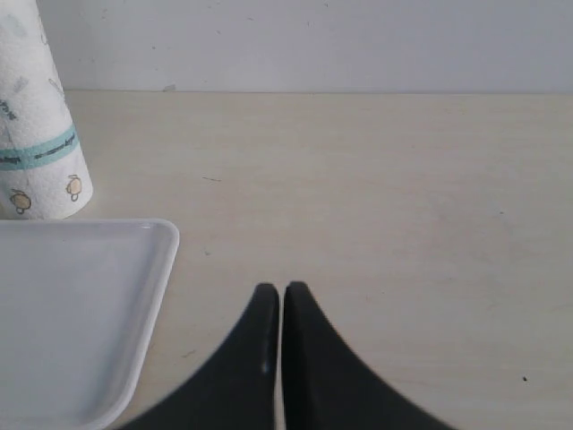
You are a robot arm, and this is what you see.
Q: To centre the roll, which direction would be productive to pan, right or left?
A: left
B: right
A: A
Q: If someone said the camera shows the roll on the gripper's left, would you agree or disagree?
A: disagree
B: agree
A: B
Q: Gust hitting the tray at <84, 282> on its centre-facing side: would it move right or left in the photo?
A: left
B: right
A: A
